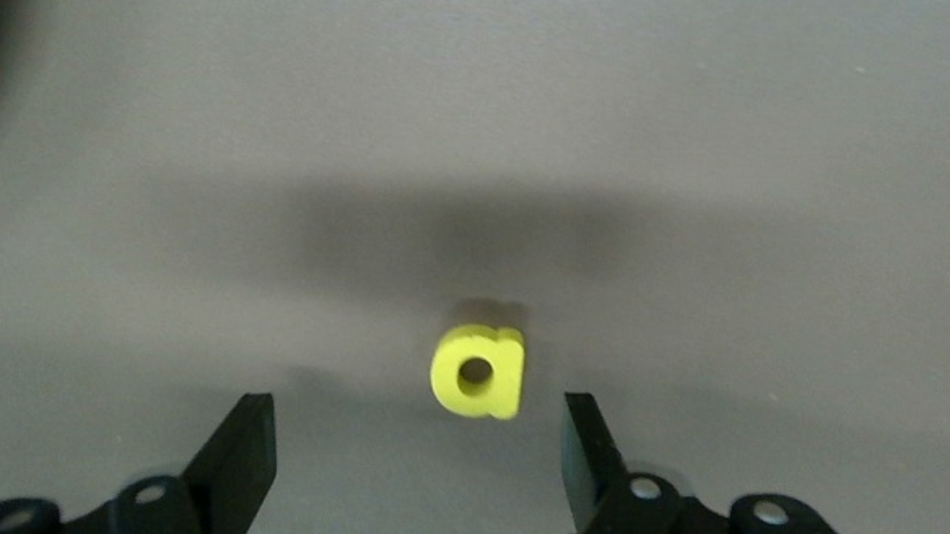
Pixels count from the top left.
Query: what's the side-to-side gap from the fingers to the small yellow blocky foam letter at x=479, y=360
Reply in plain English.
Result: Approximately 1.6 centimeters to the right.
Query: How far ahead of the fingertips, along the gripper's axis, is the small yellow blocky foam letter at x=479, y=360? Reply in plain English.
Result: About 1.4 centimeters.
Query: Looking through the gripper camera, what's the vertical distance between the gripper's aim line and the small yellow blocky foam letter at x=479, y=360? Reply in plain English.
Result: Jog 1.0 centimeters up.
